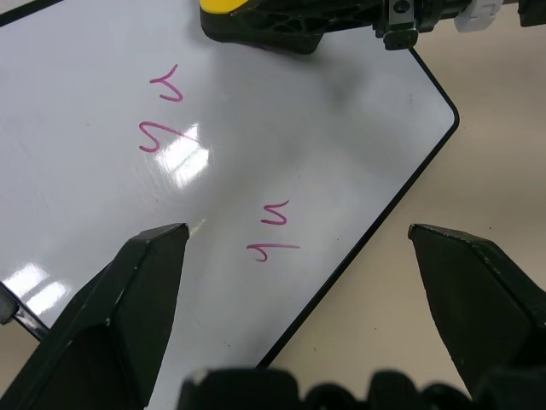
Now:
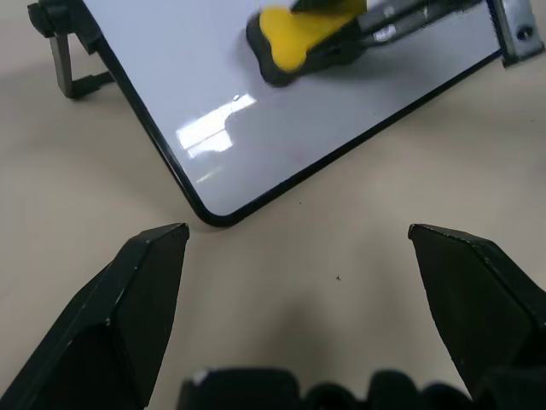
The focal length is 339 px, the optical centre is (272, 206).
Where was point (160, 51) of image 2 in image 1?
hidden
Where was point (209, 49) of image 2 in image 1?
hidden
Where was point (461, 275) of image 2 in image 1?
on the gripper
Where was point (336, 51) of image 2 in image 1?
moved
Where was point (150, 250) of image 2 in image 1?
on the gripper
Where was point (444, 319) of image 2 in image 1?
on the gripper
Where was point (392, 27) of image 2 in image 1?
moved
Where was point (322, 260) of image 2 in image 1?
out of view
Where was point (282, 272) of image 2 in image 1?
out of view
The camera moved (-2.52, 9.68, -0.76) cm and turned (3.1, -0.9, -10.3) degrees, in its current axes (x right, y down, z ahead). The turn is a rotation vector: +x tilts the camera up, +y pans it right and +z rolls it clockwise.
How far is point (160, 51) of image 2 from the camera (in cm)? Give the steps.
Match in image 1: hidden, so can't triangulate
Depth by eye: about 14.9 cm
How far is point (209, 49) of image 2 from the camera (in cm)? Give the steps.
Match in image 1: hidden, so can't triangulate
Depth by eye: about 15.7 cm
